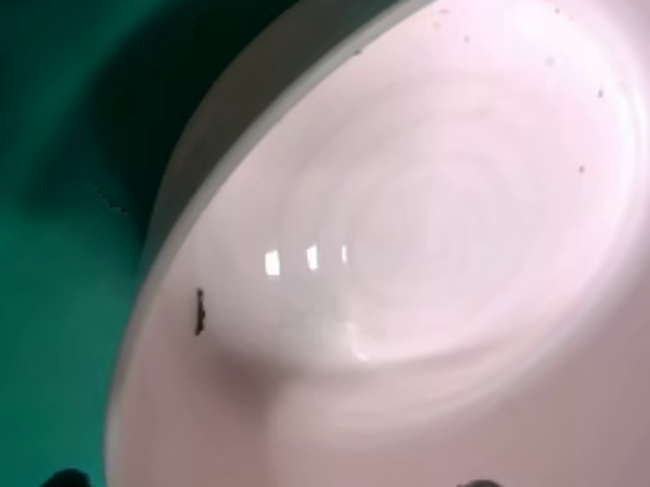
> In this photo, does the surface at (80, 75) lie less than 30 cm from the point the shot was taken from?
Yes.
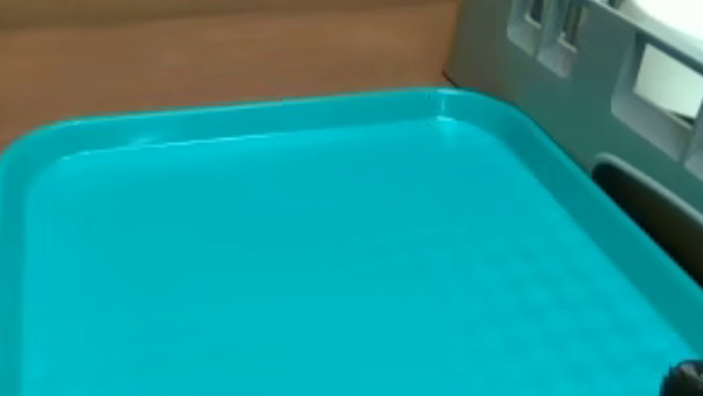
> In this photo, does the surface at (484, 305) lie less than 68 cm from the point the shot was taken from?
Yes.
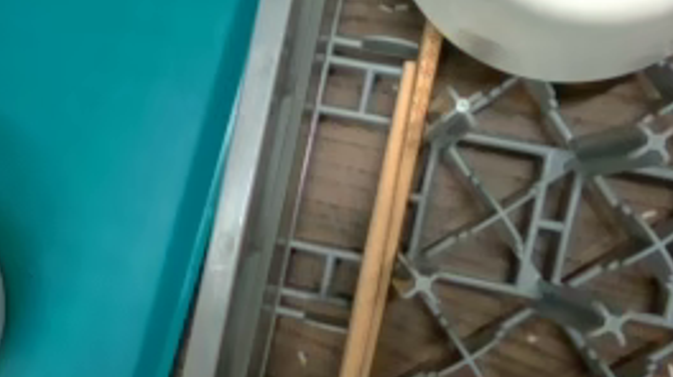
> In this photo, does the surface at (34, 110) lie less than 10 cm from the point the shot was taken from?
No.
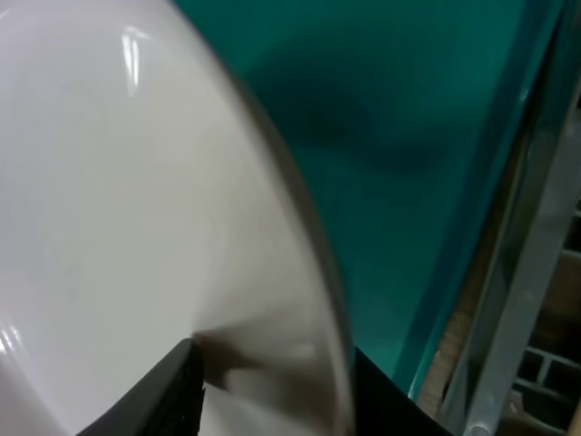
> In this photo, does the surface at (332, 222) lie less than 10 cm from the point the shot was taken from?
No.
